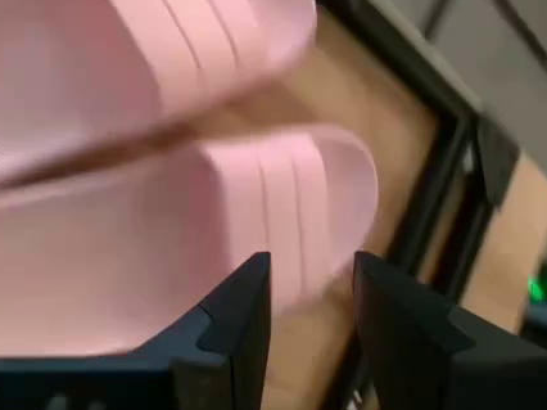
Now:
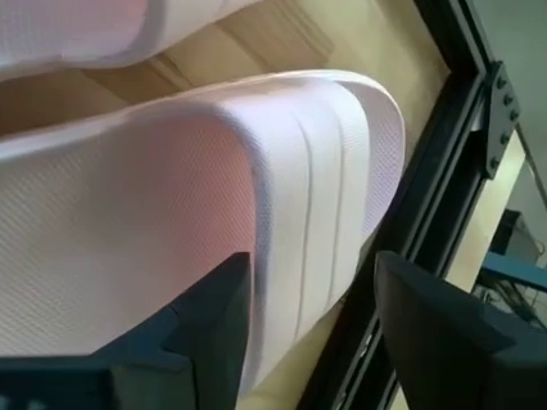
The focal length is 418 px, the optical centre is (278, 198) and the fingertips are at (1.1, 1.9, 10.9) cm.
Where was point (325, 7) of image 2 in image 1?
[308, 85]
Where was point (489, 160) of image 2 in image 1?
[490, 193]
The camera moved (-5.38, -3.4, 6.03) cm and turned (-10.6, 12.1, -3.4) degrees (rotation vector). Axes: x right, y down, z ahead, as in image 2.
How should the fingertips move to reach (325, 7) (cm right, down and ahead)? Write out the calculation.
Match in image 1: (308, 85)
Lens distortion: small
With the camera's turn undone = (308, 85) rotated by (10.6, -12.1, 3.4) degrees = (228, -5)
Parallax in x = 228 − 325 = -97 px
Pixels from centre = 228 − 278 = -50 px
Depth = (focal length × move right − pixels from centre × move ahead) ÷ parallax = (418 × (-5.38) − (-50) × 6.03) ÷ (-97) = (-2248.84 − (-301.5)) ÷ (-97) = -1947.34 ÷ (-97) = 20.1 cm
Right of the camera = (x − centre x) × depth ÷ focal length = (325 − 278) × 20.1 ÷ 418 = 2.3 cm
Down from the camera = (y − centre y) × depth ÷ focal length = (7 − 198) × 20.1 ÷ 418 = -9.2 cm
Offset = (right, down, depth) − fingertips = (2.3, -9.2, 20.1) − (1.1, 1.9, 10.9) = (1.2, -11.1, 9.2) cm
Would closing now pinch that exact spot? no
